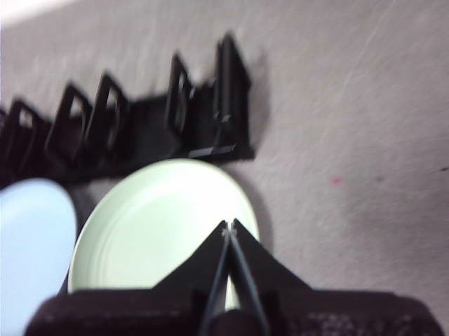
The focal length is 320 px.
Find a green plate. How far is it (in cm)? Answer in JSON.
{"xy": [162, 224], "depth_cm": 34.8}
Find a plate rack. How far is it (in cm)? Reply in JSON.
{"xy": [224, 91], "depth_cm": 30.2}
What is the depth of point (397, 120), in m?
0.31
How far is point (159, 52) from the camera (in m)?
0.49
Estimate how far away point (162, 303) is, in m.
0.06
